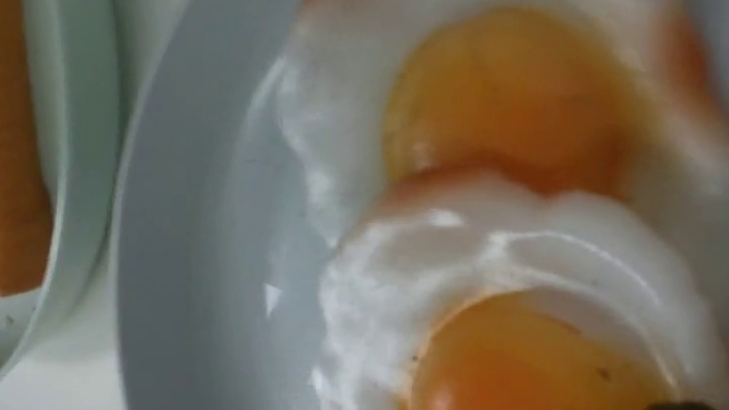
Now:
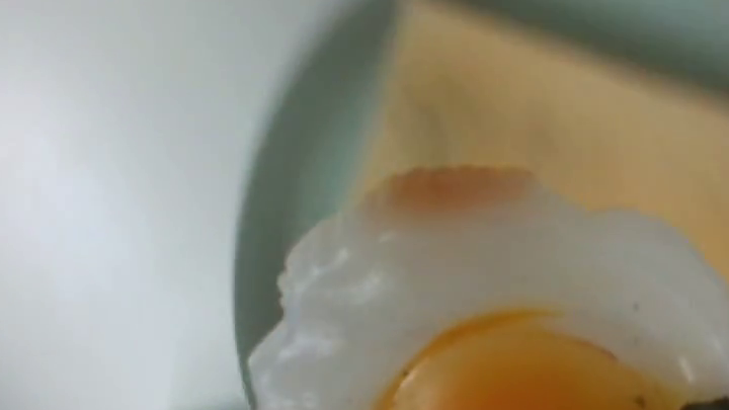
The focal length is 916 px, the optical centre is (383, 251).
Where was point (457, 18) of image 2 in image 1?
out of view
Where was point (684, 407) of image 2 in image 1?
on the gripper
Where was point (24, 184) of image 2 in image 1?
out of view
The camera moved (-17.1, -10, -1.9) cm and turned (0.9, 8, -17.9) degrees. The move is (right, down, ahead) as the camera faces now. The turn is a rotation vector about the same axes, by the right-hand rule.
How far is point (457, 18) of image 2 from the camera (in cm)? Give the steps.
Match in image 1: out of view, so can't triangulate
Depth by eye ≈ 23.3 cm
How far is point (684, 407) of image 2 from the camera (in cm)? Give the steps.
Match in image 1: it moves with the camera, so can't triangulate
Depth by eye ≈ 11.1 cm
